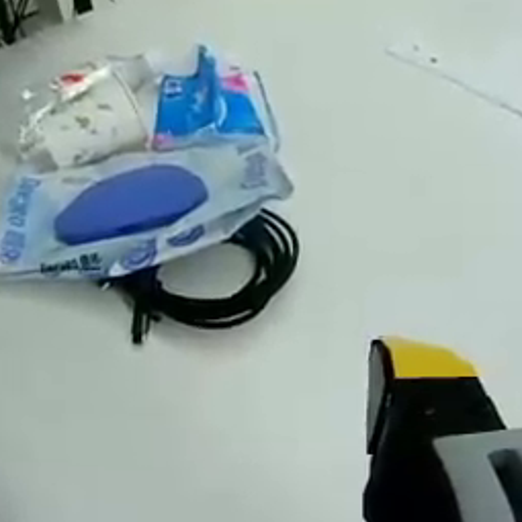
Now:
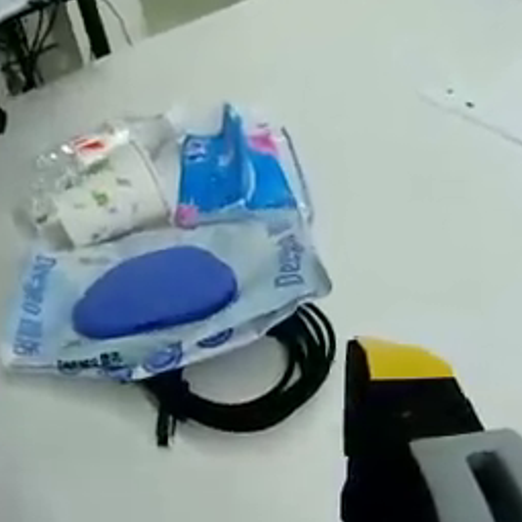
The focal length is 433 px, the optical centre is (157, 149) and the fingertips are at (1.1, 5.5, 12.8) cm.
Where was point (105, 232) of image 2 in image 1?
[86, 154]
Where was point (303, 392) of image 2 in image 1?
[270, 287]
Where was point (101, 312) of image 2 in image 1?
[81, 221]
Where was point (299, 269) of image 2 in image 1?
[263, 175]
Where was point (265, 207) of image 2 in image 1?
[234, 131]
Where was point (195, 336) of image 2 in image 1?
[168, 233]
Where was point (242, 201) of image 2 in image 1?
[214, 125]
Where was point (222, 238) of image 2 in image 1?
[194, 157]
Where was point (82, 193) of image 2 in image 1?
[66, 118]
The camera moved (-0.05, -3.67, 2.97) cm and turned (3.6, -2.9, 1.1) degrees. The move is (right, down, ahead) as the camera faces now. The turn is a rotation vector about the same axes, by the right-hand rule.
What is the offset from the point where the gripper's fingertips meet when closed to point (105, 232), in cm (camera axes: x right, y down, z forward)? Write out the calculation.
Same point in image 1: (86, 154)
Lens distortion: small
Without the rotation = (86, 154) rotated by (-3.6, 2.9, -1.1) degrees = (109, 182)
Disparity in y = 182 − 232 = -50 px
Pixels from centre = 182 − 149 = 33 px
Depth = (focal length × move down − pixels from centre × move ahead) / disparity = (433 × (-3.67) − 33 × 2.97) / (-50) = (-1589.11 − 98.01) / (-50) = -1687.12 / (-50) = 33.7 cm
Right of the camera = (x − centre x) × depth / focal length = (105 − 157) × 33.7 / 433 = -4.0 cm
Down from the camera = (y − centre y) × depth / focal length = (232 − 149) × 33.7 / 433 = 6.5 cm
From the fingertips = (right, down, depth) − fingertips = (-4.0, 6.5, 33.7) − (1.1, 5.5, 12.8) = (-5.1, 1.0, 20.9) cm
If I closed now, would that point be between the fingertips? no
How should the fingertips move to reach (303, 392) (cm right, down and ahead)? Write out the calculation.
Same point in image 1: (270, 287)
Lens distortion: too large to triangulate
Depth by eye ≈ 19.6 cm
Right of the camera ≈ 7.9 cm
Down from the camera ≈ 13.0 cm
From the fingertips = (right, down, depth) − fingertips = (7.9, 13.0, 19.6) − (1.1, 5.5, 12.8) = (6.8, 7.5, 6.8) cm
If I closed now, would that point be between the fingertips? no
